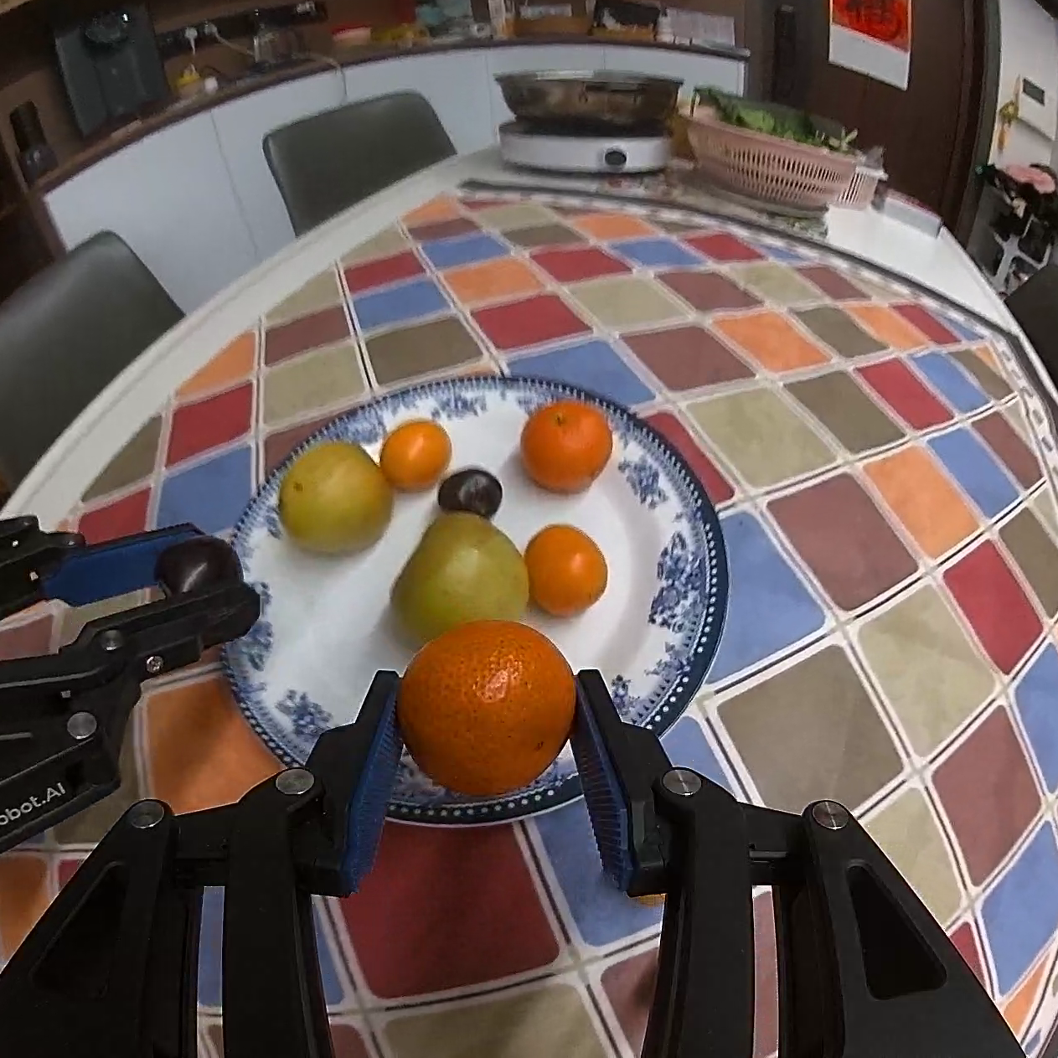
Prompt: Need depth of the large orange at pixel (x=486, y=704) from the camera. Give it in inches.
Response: 3.7

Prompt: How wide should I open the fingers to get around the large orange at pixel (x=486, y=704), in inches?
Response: 1.4

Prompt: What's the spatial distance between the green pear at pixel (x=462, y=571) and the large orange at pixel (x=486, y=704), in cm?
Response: 7.5

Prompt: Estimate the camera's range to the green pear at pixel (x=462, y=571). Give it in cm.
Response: 16.7

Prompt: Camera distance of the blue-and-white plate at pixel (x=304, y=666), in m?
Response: 0.194

